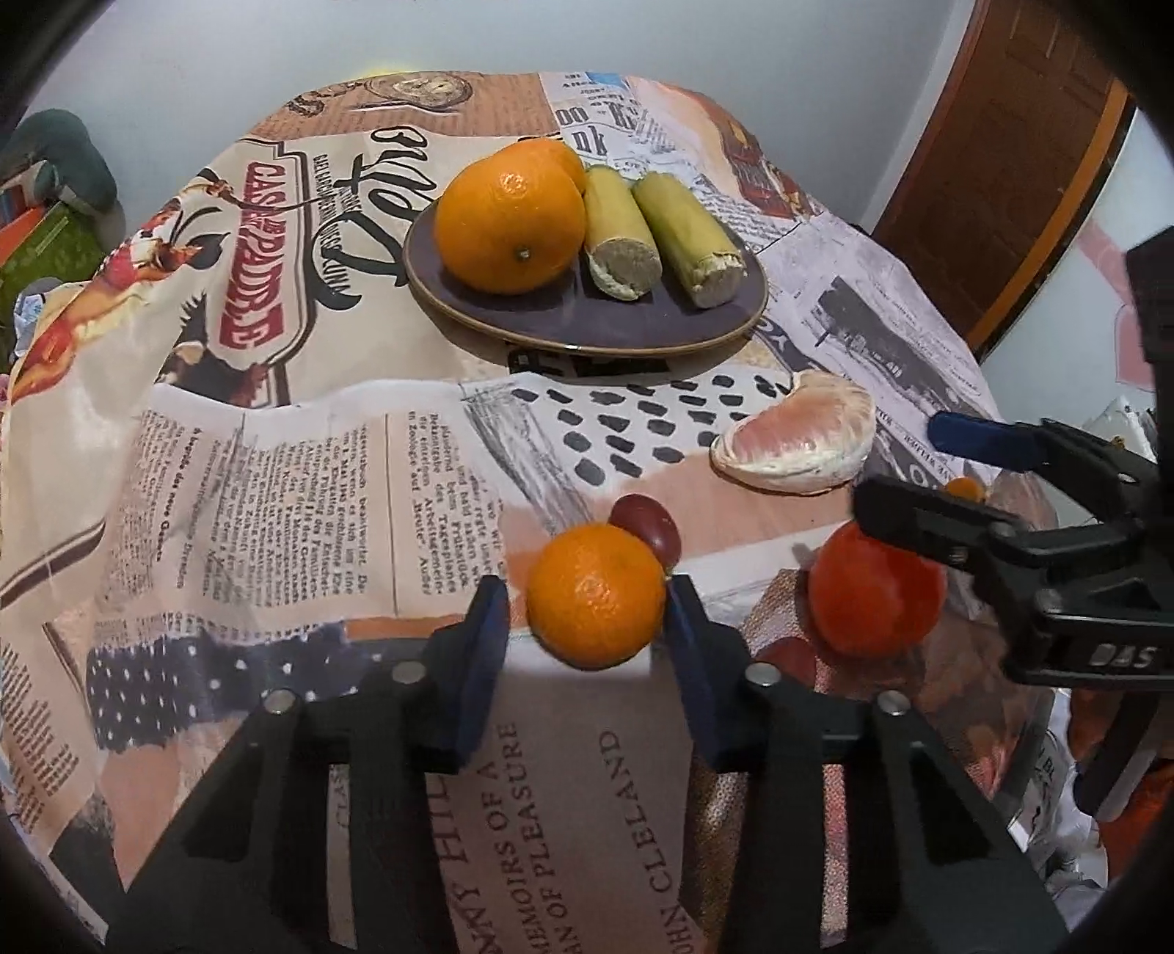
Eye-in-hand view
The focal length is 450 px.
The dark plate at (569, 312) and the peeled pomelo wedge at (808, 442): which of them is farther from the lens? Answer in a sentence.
Between the dark plate at (569, 312) and the peeled pomelo wedge at (808, 442), the one lying at greater depth is the dark plate.
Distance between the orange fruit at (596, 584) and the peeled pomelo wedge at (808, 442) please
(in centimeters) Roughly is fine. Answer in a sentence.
The estimated distance from the peeled pomelo wedge at (808, 442) to the orange fruit at (596, 584) is 11 cm.
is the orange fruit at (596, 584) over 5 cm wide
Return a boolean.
false
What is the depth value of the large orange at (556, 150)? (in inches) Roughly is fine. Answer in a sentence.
The distance between the lens and the large orange at (556, 150) is 8 in.
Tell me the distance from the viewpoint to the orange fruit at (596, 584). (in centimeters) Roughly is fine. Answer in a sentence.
From the lens, the orange fruit at (596, 584) is about 11 cm away.
